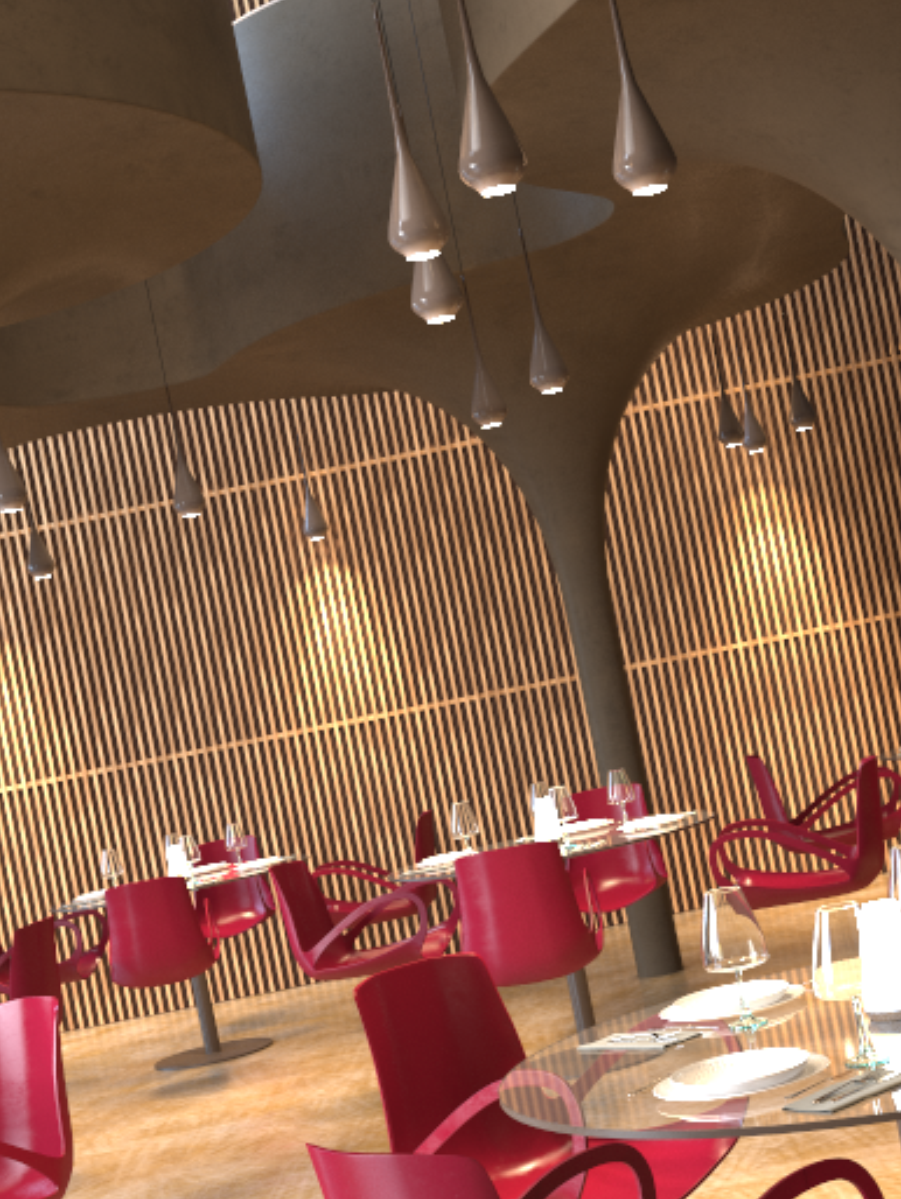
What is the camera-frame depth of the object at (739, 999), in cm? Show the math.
Edge pixels: (664, 1019), (798, 986)
Real size across the line of sight ~ 31.1 cm
Size in pixels = sqrt((798 - 664)**2 + (1019 - 986)**2) = 138 px
Focal length ~ 2070 px
Distance = focal length * real size / size in pixels = 2070 * 31.1 / 138 = 466.5 cm
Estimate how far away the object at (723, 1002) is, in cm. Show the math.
Edge pixels: (659, 1016), (805, 991)
Real size across the line of sight ~ 33.3 cm
Size in pixels = sqrt((805 - 659)**2 + (1016 - 991)**2) = 148 px
Distance = focal length * real size / size in pixels = 2070 * 33.3 / 148 = 465.8 cm
